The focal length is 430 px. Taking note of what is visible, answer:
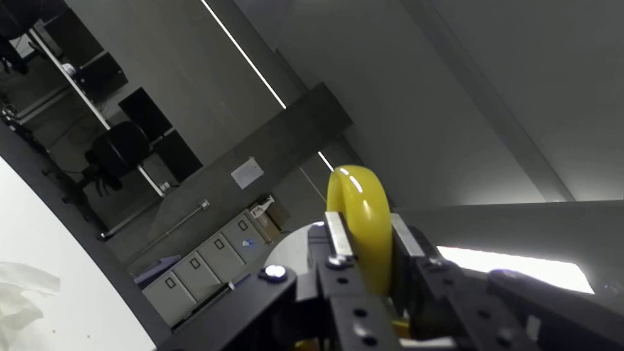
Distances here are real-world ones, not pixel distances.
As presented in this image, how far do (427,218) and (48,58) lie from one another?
402.0 centimetres

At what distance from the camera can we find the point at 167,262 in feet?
13.52

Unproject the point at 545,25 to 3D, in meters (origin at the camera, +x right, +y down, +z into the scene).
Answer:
(1.204, -0.777, 2.363)

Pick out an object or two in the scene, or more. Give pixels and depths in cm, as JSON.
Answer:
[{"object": "yellow handle", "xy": [360, 191], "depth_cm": 16.1}]

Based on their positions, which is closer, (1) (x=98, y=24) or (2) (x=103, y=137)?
(2) (x=103, y=137)

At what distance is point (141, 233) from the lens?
424.2 centimetres

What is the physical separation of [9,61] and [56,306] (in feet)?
14.19

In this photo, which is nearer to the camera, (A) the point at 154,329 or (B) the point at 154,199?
(A) the point at 154,329

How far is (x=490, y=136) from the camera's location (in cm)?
323.5

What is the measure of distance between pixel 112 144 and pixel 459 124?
9.949ft

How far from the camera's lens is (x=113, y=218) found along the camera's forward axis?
4323 mm

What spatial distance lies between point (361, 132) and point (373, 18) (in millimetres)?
1553

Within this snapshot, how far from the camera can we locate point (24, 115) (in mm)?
4162

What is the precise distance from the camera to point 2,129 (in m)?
3.53

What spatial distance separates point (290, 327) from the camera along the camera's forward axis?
0.11 m

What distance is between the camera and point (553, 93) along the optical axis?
8.473 ft

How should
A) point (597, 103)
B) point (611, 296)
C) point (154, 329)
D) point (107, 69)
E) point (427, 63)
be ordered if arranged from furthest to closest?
1. point (107, 69)
2. point (154, 329)
3. point (427, 63)
4. point (611, 296)
5. point (597, 103)

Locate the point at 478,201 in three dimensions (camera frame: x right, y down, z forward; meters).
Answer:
(1.433, 0.228, 3.856)
